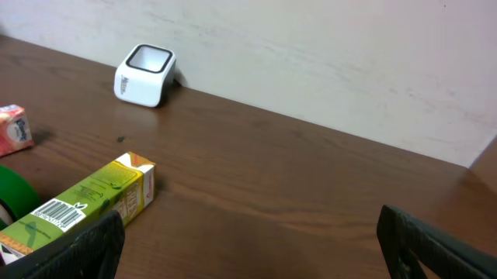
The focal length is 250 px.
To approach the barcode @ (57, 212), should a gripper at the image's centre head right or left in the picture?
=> Left
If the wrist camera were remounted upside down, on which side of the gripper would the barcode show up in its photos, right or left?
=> Right
